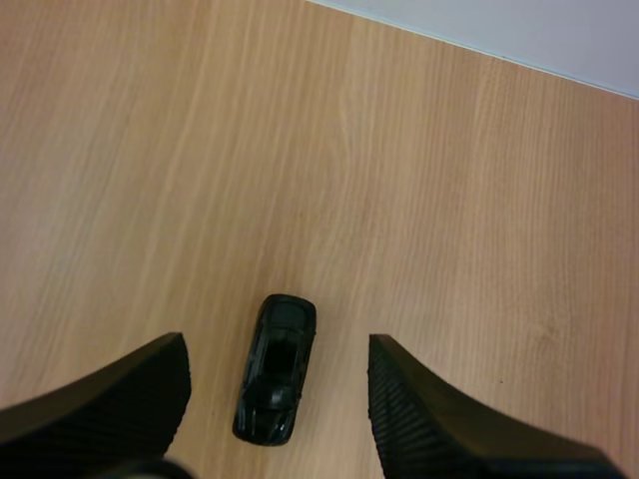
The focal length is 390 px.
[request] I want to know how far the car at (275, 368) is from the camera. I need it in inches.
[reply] 6.6 in.
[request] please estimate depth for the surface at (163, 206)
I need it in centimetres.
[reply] 19.6 cm.
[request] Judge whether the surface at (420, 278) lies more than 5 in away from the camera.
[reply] Yes.
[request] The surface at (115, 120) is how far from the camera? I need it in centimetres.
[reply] 19.9 cm.
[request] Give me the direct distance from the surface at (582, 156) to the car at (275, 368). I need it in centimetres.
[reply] 22.9 cm.
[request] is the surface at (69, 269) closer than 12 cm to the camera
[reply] No.
